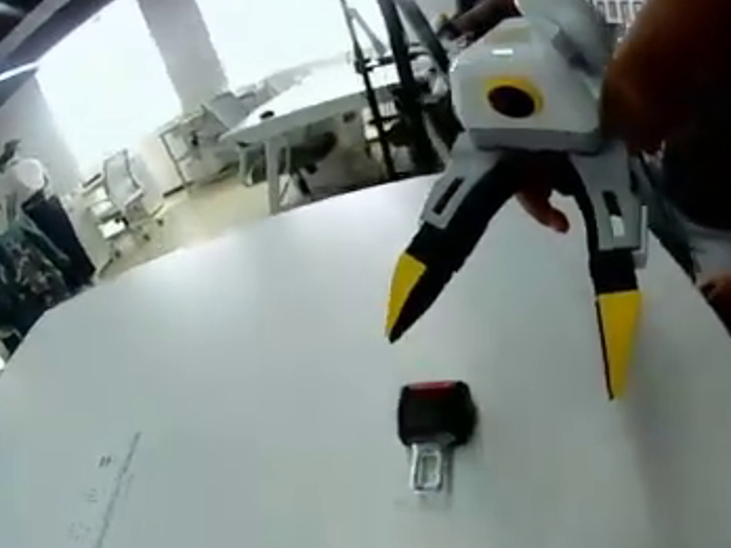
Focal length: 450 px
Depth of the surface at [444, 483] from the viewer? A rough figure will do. 26cm
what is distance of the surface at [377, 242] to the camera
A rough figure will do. 55cm
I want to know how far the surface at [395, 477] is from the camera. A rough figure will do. 27cm
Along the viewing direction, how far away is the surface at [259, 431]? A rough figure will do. 35cm
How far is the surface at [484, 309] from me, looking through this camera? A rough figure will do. 39cm
